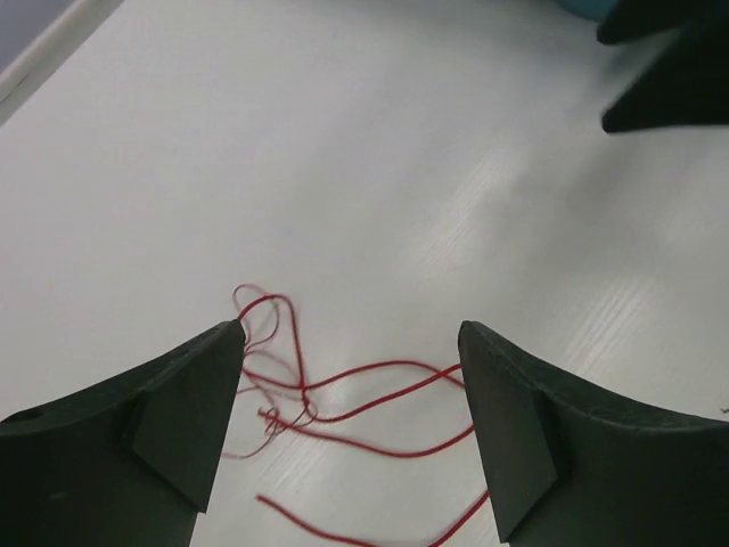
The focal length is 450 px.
Q: So how far away from us is the point at (234, 203) in this picture?
A: 374 mm
Q: So how far away from us is the point at (353, 268) in this picture?
A: 355 mm
Q: So how far away from us is the point at (556, 169) in this picture?
A: 358 mm
Q: So how far away from us is the point at (492, 162) in this picture?
A: 364 mm
Q: So how far away from us is the point at (152, 65) in this picture?
A: 408 mm
Q: So how far away from us is the point at (534, 504) in this picture?
A: 84 mm
